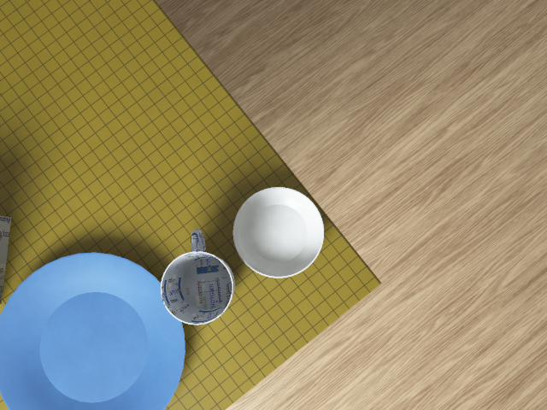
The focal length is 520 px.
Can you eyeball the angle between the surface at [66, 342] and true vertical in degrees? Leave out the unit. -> 90
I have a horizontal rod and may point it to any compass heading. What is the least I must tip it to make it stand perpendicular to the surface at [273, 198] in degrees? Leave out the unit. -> 54
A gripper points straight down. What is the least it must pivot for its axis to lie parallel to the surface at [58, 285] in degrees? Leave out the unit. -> 68
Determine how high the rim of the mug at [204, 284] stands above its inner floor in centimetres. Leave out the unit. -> 10
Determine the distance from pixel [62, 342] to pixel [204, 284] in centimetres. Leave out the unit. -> 21
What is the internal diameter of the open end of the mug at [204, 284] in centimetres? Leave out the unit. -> 9
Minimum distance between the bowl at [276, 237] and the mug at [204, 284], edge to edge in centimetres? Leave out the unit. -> 2
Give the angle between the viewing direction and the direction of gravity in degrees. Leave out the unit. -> 6
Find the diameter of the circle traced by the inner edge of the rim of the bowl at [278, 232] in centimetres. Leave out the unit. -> 12
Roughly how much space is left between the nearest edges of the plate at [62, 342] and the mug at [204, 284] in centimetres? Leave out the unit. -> 1
